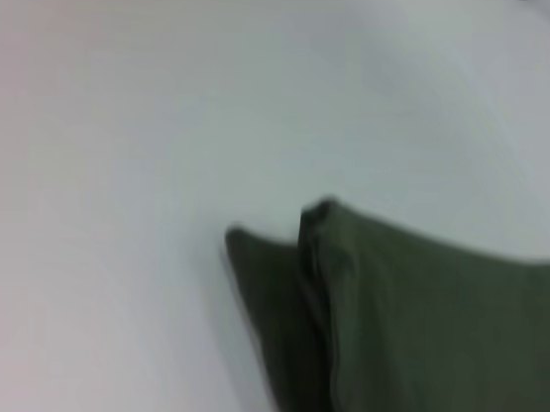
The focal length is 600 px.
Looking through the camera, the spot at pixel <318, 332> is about 0.309 metres away.
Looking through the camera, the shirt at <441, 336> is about 0.341 metres away.
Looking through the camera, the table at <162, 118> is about 0.394 metres away.
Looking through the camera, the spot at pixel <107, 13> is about 0.467 metres away.
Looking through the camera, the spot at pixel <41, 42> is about 0.401 metres away.
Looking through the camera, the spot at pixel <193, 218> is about 0.333 metres away.
